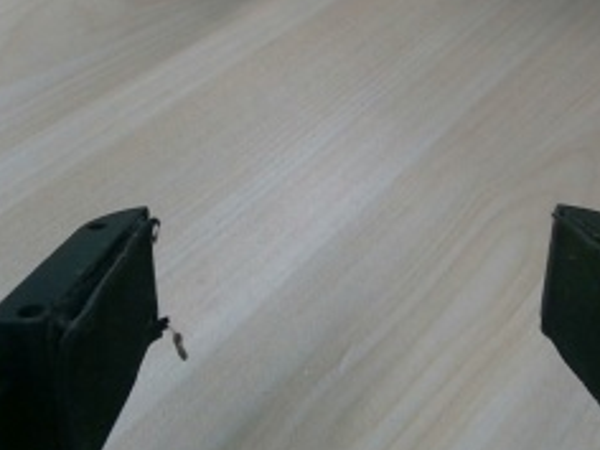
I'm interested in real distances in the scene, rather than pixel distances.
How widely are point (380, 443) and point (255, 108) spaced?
0.125 meters

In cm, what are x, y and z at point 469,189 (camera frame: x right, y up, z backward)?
(6.2, 1.3, -20.2)

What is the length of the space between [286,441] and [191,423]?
26 millimetres

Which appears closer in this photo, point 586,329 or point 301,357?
point 586,329

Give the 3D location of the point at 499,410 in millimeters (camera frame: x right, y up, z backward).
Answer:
(59, -55, -165)

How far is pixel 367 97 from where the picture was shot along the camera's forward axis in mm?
219

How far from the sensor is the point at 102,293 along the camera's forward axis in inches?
2.88

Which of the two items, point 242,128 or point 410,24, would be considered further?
point 410,24

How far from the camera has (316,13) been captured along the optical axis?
24.1 centimetres

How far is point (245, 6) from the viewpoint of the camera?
238 millimetres

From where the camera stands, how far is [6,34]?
21.4cm

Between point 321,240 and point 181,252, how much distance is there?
1.80 inches

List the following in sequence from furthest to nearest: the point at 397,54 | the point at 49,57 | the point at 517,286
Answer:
1. the point at 397,54
2. the point at 49,57
3. the point at 517,286

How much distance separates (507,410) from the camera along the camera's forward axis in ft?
0.544

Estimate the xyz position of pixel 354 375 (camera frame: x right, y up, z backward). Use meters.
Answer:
(0.016, -0.044, -0.164)

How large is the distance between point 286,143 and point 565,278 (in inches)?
5.06

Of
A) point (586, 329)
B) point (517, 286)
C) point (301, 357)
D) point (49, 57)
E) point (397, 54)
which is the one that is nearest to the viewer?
point (586, 329)

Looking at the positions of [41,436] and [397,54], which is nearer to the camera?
[41,436]

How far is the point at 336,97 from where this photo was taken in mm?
217

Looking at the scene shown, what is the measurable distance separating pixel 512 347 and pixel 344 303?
56 mm

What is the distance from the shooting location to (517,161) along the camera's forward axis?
0.211 m

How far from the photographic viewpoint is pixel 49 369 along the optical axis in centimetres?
6.3

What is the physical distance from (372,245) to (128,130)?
96 millimetres
